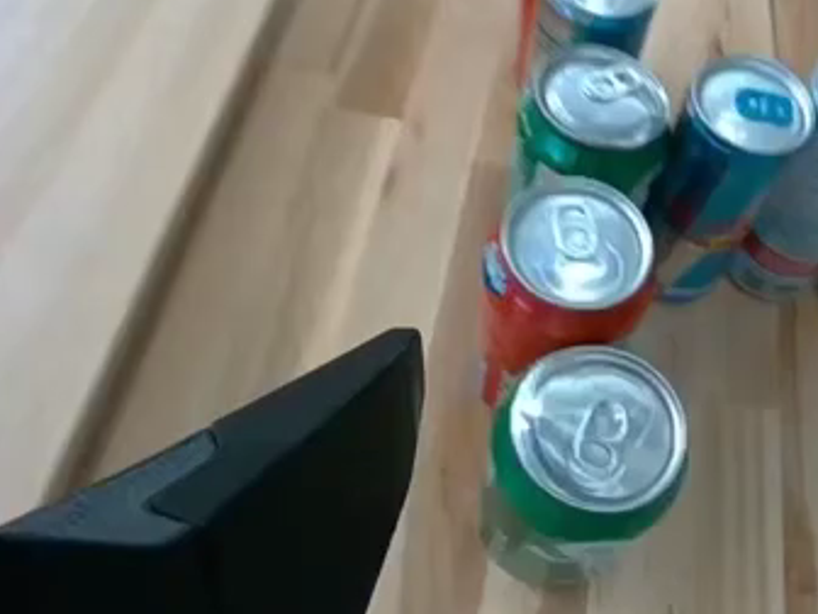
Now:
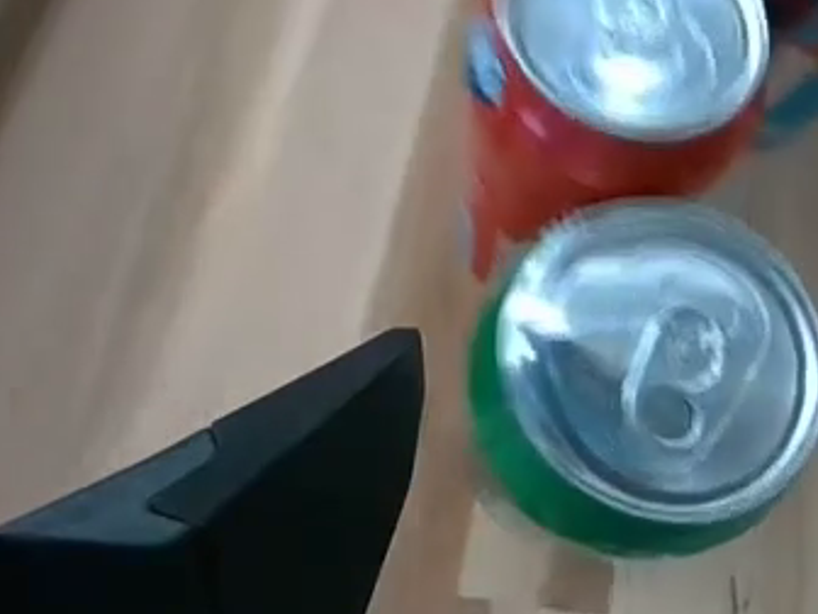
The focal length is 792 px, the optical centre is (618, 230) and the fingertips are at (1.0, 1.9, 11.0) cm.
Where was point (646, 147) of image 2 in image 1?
[588, 313]
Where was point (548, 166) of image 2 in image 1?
[533, 328]
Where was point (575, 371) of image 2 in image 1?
[549, 435]
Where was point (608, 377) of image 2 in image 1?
[565, 438]
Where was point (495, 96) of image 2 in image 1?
[500, 289]
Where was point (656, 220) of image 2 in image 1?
[590, 355]
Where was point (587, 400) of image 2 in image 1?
[561, 452]
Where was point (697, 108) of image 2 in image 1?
[615, 290]
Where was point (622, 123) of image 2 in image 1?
[572, 300]
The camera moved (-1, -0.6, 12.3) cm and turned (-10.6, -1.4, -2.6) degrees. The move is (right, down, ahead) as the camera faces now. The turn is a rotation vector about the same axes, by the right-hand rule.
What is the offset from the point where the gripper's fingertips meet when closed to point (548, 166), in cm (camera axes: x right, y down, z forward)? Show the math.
In image 1: (533, 328)
Lens distortion: small, but the point shifts too little to triangulate reliably
Estimated depth ≈ 15.4 cm
Right of the camera = (x - centre x) × depth / focal length = (548 - 618) × 15.4 / 792 = -1.4 cm
Down from the camera = (y - centre y) × depth / focal length = (166 - 230) × 15.4 / 792 = -1.2 cm
Offset = (right, down, depth) - fingertips = (-1.4, -1.2, 15.4) - (1.0, 1.9, 11.0) = (-2.4, -3.1, 4.4) cm
Between the fingers? no
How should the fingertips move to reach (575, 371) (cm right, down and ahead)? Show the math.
In image 1: (549, 435)
Lens distortion: small
With the camera's turn undone = (549, 435) rotated by (10.6, 1.4, 2.6) degrees = (565, 281)
Parallax in y = 281 - 371 = -90 px
Pixels from centre = 281 - 230 = 51 px
Depth = (focal length × move down - pixels from centre × move ahead) / parallax = (792 × (-0.6) - 51 × 12.3) / (-90) = (-475.2 - 627.3) / (-90) = -1102.5 / (-90) = 12.2 cm
Right of the camera = (x - centre x) × depth / focal length = (575 - 618) × 12.2 / 792 = -0.7 cm
Down from the camera = (y - centre y) × depth / focal length = (371 - 230) × 12.2 / 792 = 2.2 cm
Offset = (right, down, depth) - fingertips = (-0.7, 2.2, 12.2) - (1.0, 1.9, 11.0) = (-1.7, 0.3, 1.2) cm
Between the fingers? maybe
